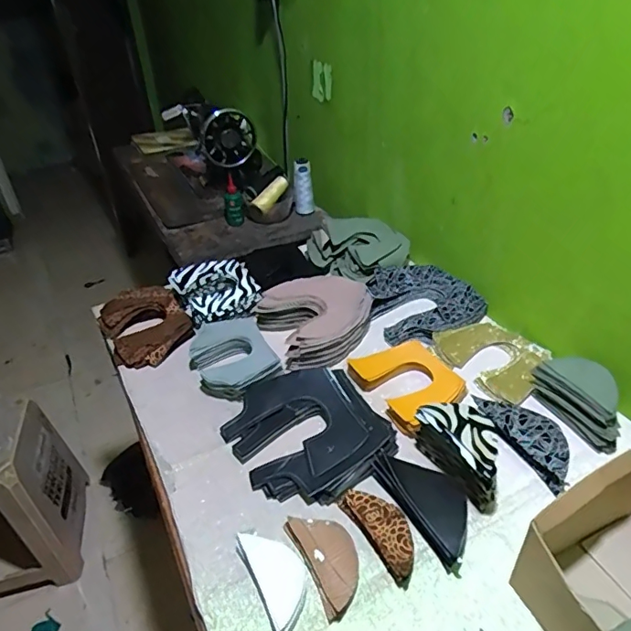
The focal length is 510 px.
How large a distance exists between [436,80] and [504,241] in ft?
0.971

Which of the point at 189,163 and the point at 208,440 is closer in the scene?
the point at 208,440

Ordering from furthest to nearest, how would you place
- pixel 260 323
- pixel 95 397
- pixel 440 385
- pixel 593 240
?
pixel 95 397, pixel 260 323, pixel 440 385, pixel 593 240

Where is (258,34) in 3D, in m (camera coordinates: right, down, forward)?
(-0.145, -0.712, 1.302)

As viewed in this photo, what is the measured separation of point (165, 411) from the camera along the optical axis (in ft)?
2.479

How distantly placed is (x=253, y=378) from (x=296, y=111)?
77.3 centimetres

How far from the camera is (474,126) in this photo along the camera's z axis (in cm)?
79.4

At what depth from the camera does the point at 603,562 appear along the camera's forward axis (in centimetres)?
54.8

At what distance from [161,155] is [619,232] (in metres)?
1.225

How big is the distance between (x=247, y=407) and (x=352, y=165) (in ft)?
2.212

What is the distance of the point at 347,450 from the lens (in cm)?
65.5

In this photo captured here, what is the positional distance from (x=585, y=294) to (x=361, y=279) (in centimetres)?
36.5

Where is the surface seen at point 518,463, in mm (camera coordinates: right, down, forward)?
(258, 188, 656)

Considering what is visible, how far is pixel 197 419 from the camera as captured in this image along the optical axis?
2.430 feet

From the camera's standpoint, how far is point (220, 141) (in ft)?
3.847

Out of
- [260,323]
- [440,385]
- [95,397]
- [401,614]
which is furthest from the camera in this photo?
[95,397]

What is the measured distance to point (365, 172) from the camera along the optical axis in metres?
1.142

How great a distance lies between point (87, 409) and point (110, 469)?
333 millimetres

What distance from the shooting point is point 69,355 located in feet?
6.361

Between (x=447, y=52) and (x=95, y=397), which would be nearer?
(x=447, y=52)

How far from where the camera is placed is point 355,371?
778mm

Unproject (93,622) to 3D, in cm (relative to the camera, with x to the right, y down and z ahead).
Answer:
(-52.4, 72.5, 121.5)

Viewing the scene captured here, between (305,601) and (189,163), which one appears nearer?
(305,601)
